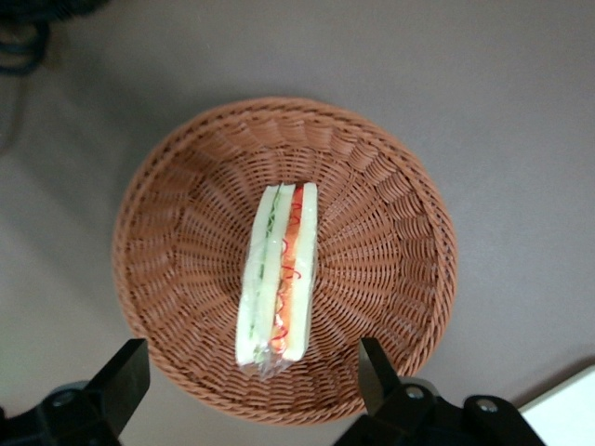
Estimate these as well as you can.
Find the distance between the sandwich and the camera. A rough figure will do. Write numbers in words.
ten inches
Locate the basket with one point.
(x=390, y=214)
